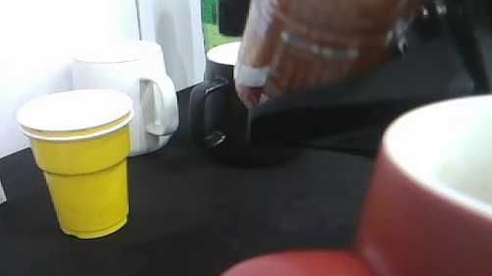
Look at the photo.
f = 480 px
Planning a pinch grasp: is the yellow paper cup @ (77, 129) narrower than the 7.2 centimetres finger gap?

Yes.

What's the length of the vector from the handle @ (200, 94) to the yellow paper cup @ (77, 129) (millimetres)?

Looks like 129 millimetres.

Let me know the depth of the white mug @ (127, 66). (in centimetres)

Around 41.0 centimetres.

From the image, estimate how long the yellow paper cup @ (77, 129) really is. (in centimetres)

Best guess, 9.9 centimetres.

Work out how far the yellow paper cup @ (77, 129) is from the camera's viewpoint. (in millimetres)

Maybe 281 millimetres.

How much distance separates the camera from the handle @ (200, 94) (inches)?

I'd say 14.9 inches.

